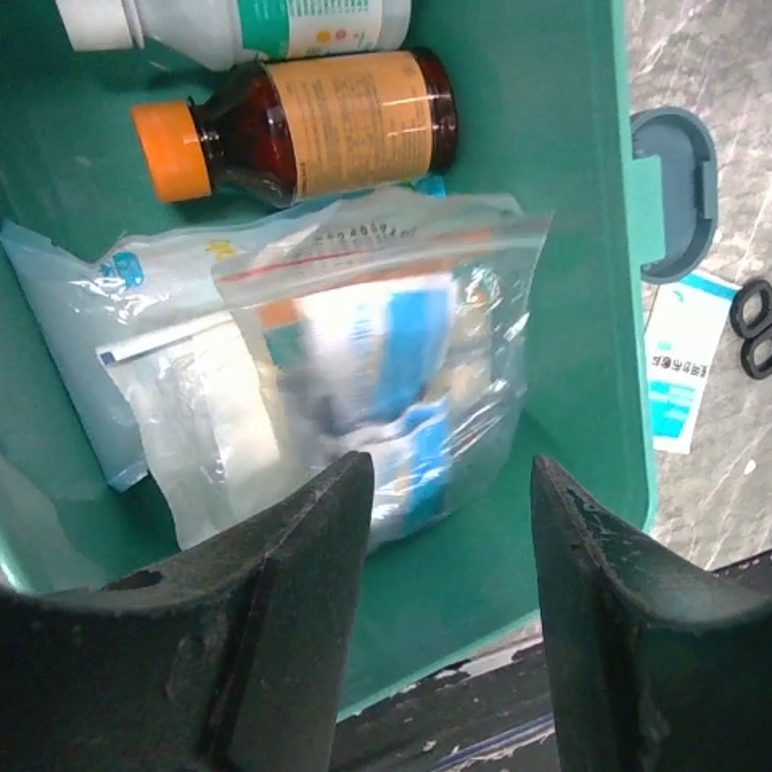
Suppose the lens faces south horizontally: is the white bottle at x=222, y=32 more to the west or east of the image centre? east
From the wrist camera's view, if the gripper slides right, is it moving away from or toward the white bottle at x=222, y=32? away from
